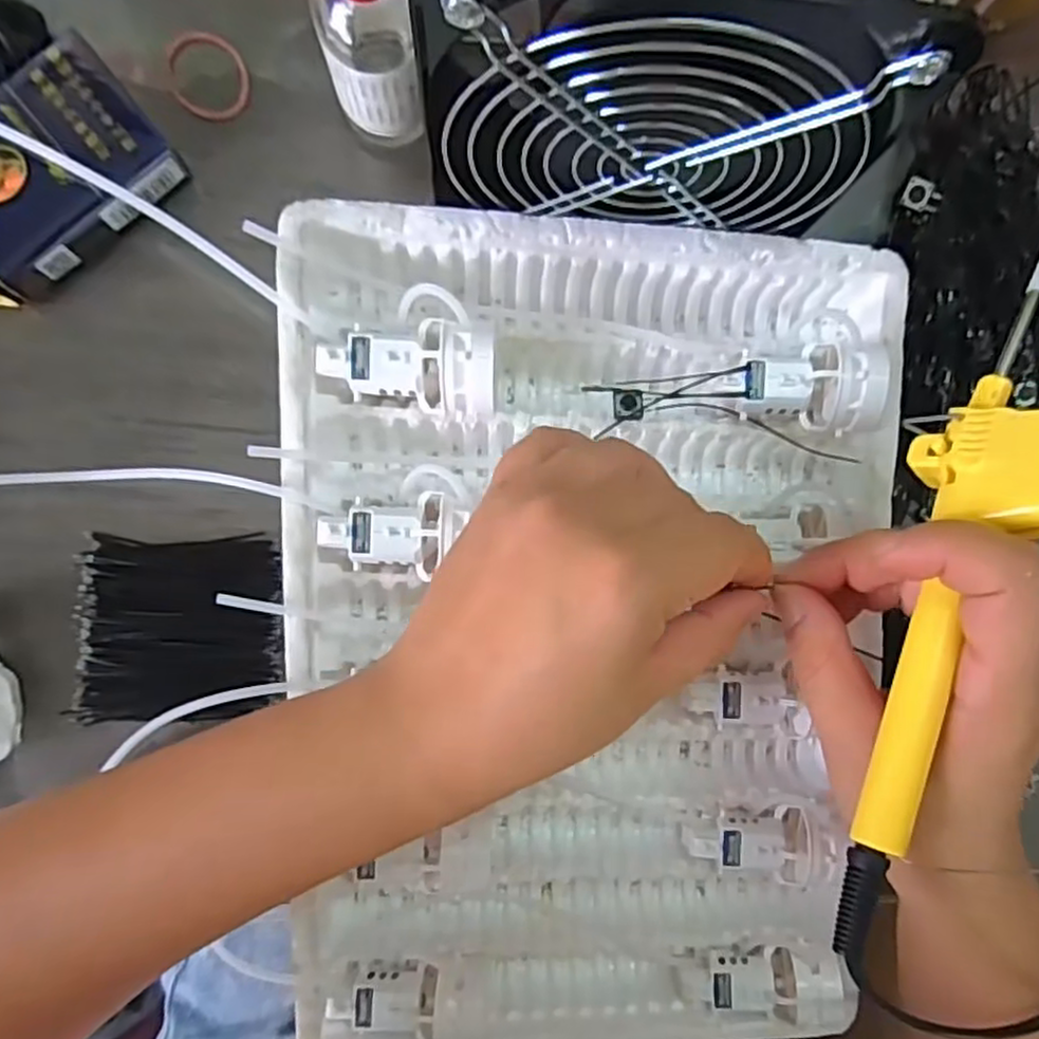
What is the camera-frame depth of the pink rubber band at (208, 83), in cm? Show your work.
Opposite edges: (208, 32), (208, 123)
Physical span across the line of sight ≈ 3.7 cm
Apparent span = 123 − 32 = 91 px
Focal length ≈ 720 px
Distance from the camera = focal length × physical span ÷ apparent span = 720 × 3.7 ÷ 91 = 29.3 cm
